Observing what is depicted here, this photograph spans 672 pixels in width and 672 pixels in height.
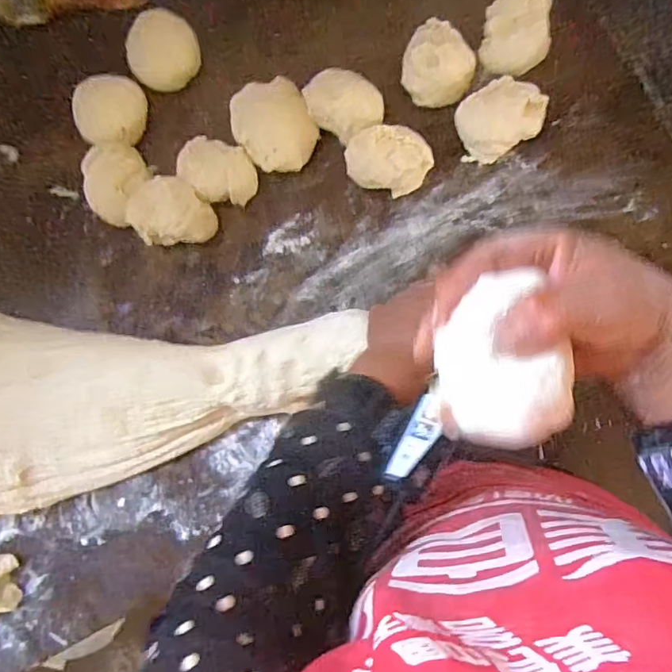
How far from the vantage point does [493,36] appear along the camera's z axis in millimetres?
545

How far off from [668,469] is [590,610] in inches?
2.94

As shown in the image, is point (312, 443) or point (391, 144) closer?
point (312, 443)

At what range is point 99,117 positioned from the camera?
0.607 metres

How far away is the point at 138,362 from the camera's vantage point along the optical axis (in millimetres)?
527

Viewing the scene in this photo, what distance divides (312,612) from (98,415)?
34.8cm

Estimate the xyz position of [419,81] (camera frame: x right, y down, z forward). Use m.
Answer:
(0.088, -0.258, 0.557)

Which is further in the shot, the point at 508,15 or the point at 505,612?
the point at 508,15

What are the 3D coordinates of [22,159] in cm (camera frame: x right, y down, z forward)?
(-35.8, -19.9, 65.5)

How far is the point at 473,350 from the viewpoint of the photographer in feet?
0.779

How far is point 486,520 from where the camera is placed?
30.6 centimetres

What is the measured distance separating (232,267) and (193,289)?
49 millimetres

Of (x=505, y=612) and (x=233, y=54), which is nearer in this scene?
(x=505, y=612)

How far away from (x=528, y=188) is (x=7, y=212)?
0.579 metres

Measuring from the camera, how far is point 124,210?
567mm

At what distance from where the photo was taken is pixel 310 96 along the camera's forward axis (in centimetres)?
57.2

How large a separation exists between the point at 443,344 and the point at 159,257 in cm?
43.2

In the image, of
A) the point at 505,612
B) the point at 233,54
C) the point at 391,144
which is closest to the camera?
the point at 505,612

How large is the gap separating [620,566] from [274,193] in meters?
0.483

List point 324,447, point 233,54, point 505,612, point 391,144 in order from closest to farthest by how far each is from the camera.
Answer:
point 505,612
point 324,447
point 391,144
point 233,54

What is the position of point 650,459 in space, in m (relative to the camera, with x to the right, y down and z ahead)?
(0.148, 0.058, 0.227)

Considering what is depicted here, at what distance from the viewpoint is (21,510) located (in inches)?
21.64

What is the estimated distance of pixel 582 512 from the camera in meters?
0.296
